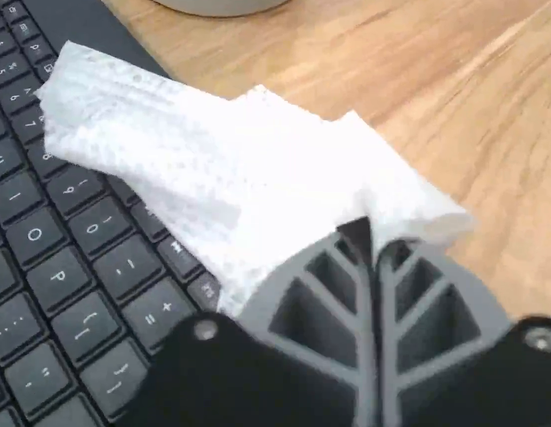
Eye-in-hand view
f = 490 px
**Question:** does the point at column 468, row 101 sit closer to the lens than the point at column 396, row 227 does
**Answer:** no

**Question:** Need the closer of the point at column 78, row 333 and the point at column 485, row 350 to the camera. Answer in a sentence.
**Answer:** Measured from the camera, the closer of the point at column 78, row 333 and the point at column 485, row 350 is the point at column 485, row 350.

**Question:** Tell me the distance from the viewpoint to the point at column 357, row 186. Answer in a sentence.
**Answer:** Looking through the camera, the point at column 357, row 186 is about 5.4 inches away.

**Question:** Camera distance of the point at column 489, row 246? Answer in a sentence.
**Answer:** In this image, the depth of the point at column 489, row 246 is roughly 6.9 inches.

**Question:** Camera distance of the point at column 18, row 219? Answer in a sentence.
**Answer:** The range from the camera to the point at column 18, row 219 is 6.5 inches.

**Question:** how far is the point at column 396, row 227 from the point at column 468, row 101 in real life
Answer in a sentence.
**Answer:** The real-world distance between the point at column 468, row 101 and the point at column 396, row 227 is approximately 5.1 inches.

